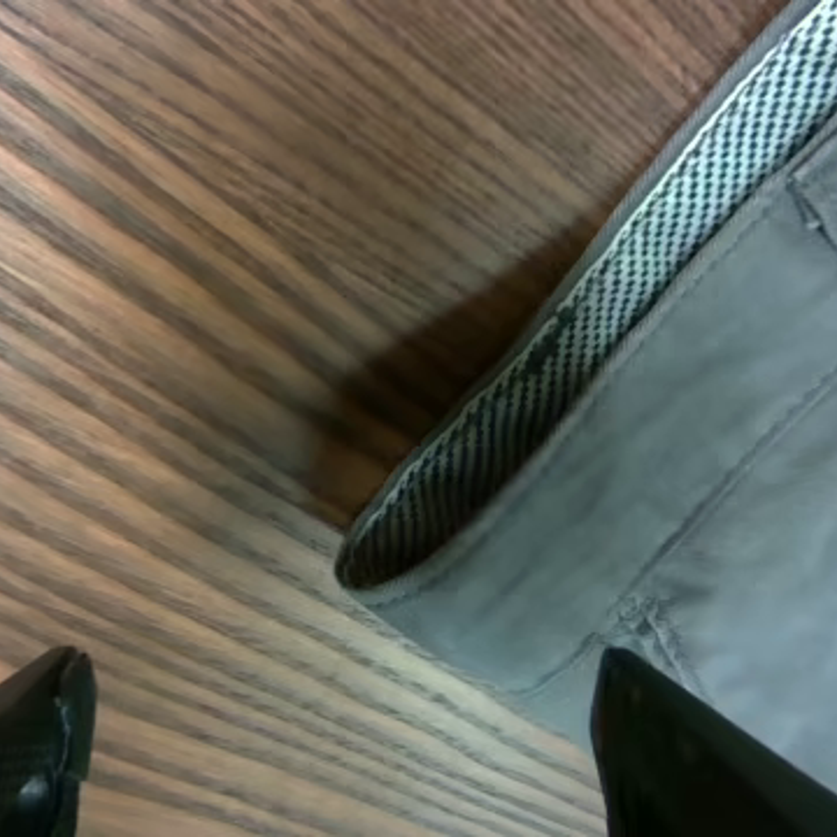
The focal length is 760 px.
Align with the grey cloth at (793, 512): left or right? right
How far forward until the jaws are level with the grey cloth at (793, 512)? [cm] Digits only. 4.5
